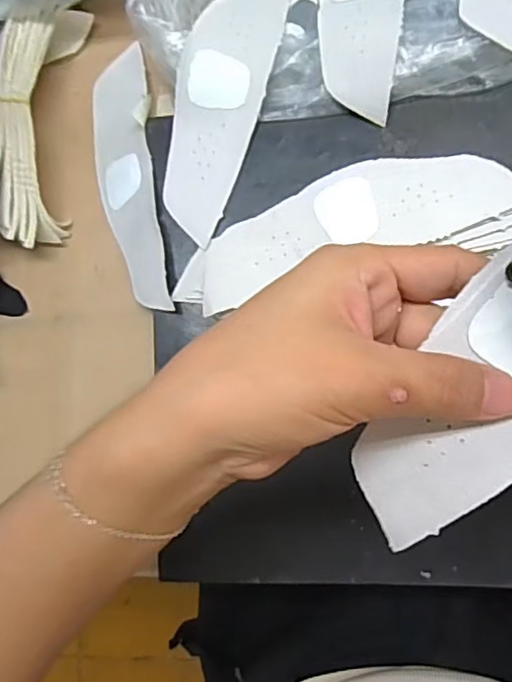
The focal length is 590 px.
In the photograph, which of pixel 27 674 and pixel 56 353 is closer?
pixel 27 674

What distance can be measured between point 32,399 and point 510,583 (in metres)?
0.339

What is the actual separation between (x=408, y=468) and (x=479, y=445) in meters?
0.029

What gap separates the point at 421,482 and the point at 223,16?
0.331m

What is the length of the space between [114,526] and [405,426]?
11.0 cm

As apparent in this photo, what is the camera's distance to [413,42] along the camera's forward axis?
35.3 cm

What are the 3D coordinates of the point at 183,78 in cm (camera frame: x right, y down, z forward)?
(-4.5, -16.9, 38.7)

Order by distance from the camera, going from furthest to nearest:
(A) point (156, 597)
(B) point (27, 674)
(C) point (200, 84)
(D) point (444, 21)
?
(A) point (156, 597), (C) point (200, 84), (D) point (444, 21), (B) point (27, 674)

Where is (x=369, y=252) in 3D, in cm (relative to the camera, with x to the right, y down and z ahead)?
(3.8, -2.9, 19.1)

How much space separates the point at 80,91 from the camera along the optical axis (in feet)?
1.464

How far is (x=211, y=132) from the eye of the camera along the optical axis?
1.286ft

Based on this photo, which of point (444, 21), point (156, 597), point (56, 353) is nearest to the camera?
point (444, 21)

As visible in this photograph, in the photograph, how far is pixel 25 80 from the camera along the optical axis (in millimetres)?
419

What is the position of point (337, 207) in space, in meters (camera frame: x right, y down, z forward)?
(0.048, -0.077, 0.340)

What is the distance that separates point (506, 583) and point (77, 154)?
40.7cm

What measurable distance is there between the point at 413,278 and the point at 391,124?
0.217 metres

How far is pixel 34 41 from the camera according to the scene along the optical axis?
1.387 feet

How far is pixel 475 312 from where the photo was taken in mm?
189

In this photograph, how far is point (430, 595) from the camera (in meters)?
0.404

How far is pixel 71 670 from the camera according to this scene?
117.0cm

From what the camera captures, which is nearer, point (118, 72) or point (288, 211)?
point (288, 211)

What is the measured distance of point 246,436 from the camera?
178mm

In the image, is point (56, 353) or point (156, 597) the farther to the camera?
point (156, 597)
